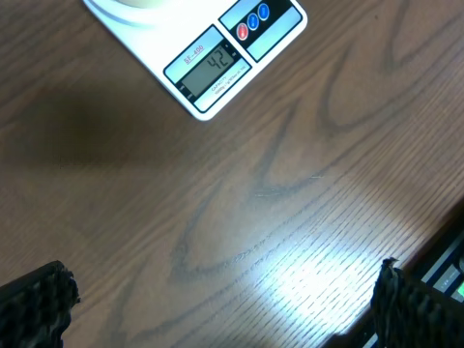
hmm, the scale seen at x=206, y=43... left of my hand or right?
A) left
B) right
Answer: A
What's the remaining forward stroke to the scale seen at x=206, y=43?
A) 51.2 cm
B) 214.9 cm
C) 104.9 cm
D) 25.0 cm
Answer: D
